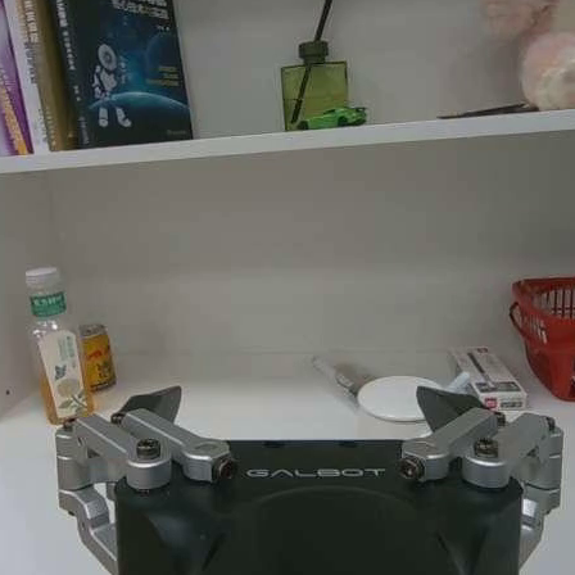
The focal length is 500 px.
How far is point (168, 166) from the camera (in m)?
0.76
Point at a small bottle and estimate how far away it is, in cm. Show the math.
Location: (57, 343)
Edge pixels: (33, 349), (78, 340)
Span in the image = sqrt((78 - 33)^2 + (349 - 340)^2) = 46 px
Physical span ≈ 5.4 cm
Distance from the camera = focal length * physical span / span in the image = 500 * 5.4 / 46 = 58.7 cm
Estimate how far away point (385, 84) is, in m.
0.68
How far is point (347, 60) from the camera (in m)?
0.66
